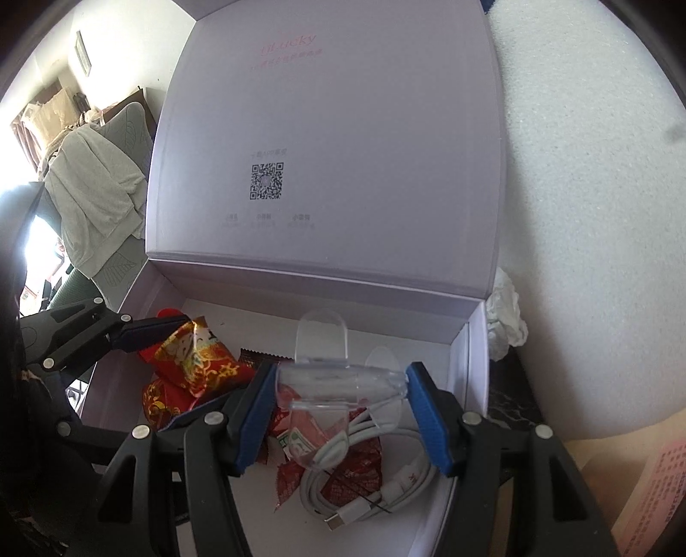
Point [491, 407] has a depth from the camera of 13.2 centimetres.
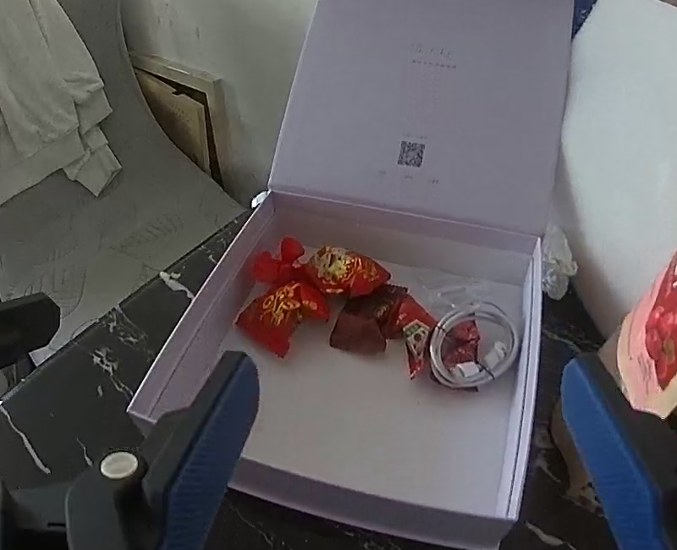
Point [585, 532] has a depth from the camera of 26.6 centimetres.
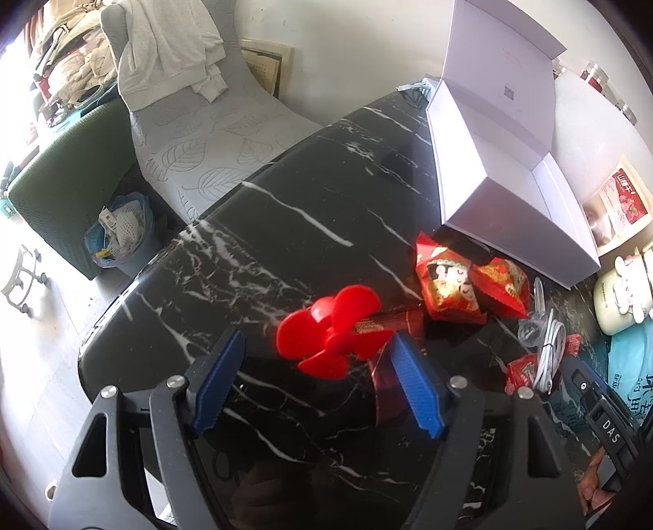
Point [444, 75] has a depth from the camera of 23.3 centimetres.
